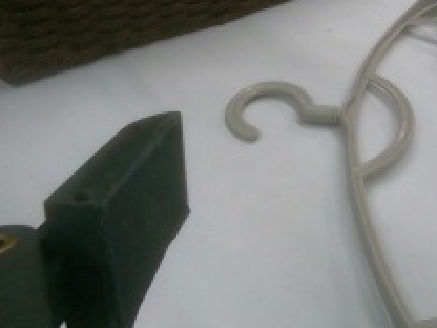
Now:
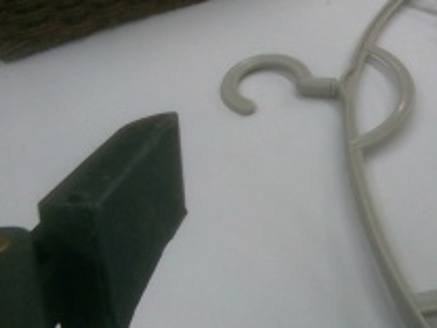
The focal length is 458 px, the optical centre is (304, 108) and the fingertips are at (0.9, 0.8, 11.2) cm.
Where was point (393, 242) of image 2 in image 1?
[395, 270]
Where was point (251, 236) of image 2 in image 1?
[254, 262]
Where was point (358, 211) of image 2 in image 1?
[359, 238]
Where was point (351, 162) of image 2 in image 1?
[353, 190]
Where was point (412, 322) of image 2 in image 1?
out of view
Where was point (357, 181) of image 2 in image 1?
[359, 208]
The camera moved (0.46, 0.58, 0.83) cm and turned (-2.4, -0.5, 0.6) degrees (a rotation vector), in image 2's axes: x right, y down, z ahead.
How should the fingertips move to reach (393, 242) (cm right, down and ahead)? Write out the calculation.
Same point in image 1: (395, 270)
Lens distortion: small
With the camera's turn undone = (395, 270) rotated by (2.4, 0.5, -0.6) degrees = (399, 248)
Shift in x = 399 − 393 = 6 px, too small to triangulate
Estimated depth ≈ 23.3 cm
Right of the camera = (x − centre x) × depth / focal length = (393 − 304) × 23.3 / 458 = 4.5 cm
Down from the camera = (y − centre y) × depth / focal length = (242 − 108) × 23.3 / 458 = 6.8 cm
From the fingertips = (right, down, depth) − fingertips = (4.5, 6.8, 23.3) − (0.9, 0.8, 11.2) = (3.6, 6.0, 12.1) cm
Is that point where the fingertips would close? no
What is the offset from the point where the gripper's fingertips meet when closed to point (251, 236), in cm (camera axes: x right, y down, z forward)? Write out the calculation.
Same point in image 1: (254, 262)
Lens distortion: small
With the camera's turn undone = (254, 262) rotated by (2.4, 0.5, -0.6) degrees = (260, 241)
Shift in x = 260 − 251 = 9 px, too small to triangulate
Estimated depth ≈ 23.5 cm
Right of the camera = (x − centre x) × depth / focal length = (251 − 304) × 23.5 / 458 = -2.7 cm
Down from the camera = (y − centre y) × depth / focal length = (236 − 108) × 23.5 / 458 = 6.6 cm
From the fingertips = (right, down, depth) − fingertips = (-2.7, 6.6, 23.5) − (0.9, 0.8, 11.2) = (-3.6, 5.8, 12.3) cm
Is that point where the fingertips would close? no
